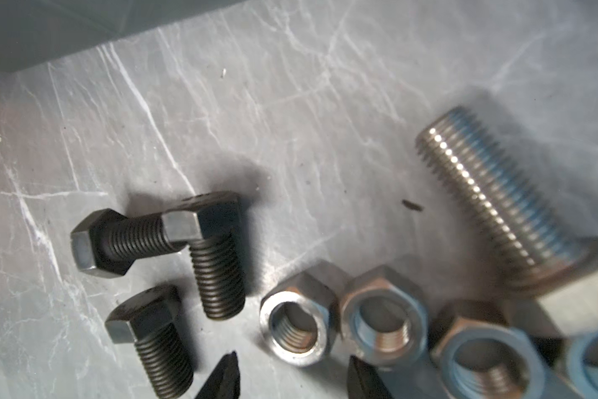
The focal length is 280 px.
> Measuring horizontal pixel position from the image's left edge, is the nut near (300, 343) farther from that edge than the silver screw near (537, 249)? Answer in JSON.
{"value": "no"}
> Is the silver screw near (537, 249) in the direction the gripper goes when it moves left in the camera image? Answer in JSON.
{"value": "no"}
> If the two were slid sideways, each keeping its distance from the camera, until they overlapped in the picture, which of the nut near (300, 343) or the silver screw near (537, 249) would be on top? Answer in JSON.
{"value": "the silver screw"}
